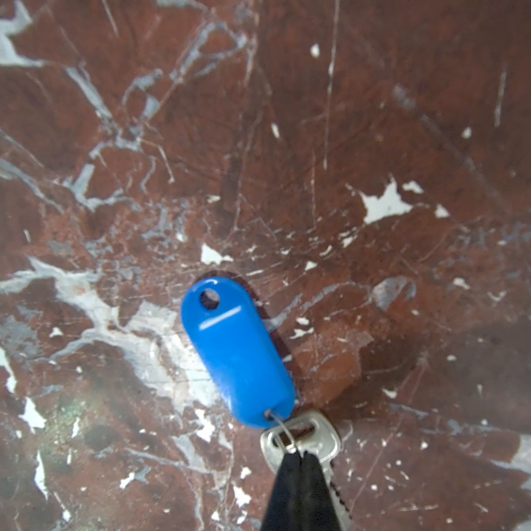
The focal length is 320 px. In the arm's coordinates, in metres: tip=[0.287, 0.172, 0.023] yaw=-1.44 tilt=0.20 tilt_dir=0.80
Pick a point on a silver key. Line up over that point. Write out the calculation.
Silver key: at (315, 435)
Where the gripper would land: (297, 435)
Gap right in the image: about 0.006 m
Gap up in the image: about 0.001 m
Image right, in the arm's axes = (cos(yaw), sin(yaw)) = (cos(-1.44), sin(-1.44)) = (0.130, -0.991)
Image up, in the arm's axes = (-sin(yaw), cos(yaw)) = (0.991, 0.130)
Move = gap right * image right + gap up * image up = 0.006 * (0.130, -0.991) + 0.001 * (0.991, 0.130) = (0.002, -0.006) m
Target = tip + move = (0.287, 0.172) + (0.002, -0.006) = (0.289, 0.166) m
Length of the move = sqrt(0.002^2 + (-0.006)^2) = 0.006 m
Lined up before moving (within 0.02 m)? 0.006 < 0.02, so yes
